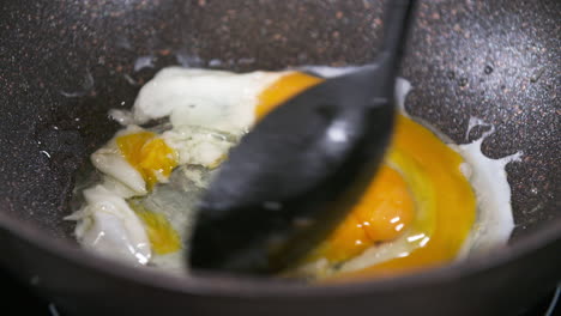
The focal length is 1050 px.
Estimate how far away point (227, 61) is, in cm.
43.2
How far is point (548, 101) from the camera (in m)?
0.395
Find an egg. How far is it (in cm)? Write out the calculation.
Location: (216, 121)
Edges: (94, 157), (511, 211)
Size in pixels = √((511 - 94)² + (211 - 157)²) = 420 px
True size ≈ 15.3 cm
Distance = focal length × true size / size in pixels = 1050 × 15.3 / 420 = 38.2 cm
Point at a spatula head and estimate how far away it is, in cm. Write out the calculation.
Location: (295, 176)
Edges: (206, 267), (386, 68)
Size in pixels = √((386 - 206)² + (267 - 68)²) = 268 px
True size ≈ 8.0 cm
Distance = focal length × true size / size in pixels = 1050 × 8.0 / 268 = 31.3 cm
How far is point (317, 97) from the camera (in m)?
0.332
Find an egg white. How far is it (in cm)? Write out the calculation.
Location: (210, 143)
Edges: (91, 157), (505, 182)
Size in pixels = √((505 - 91)² + (182 - 157)²) = 415 px
True size ≈ 15.6 cm
Distance = focal length × true size / size in pixels = 1050 × 15.6 / 415 = 39.5 cm
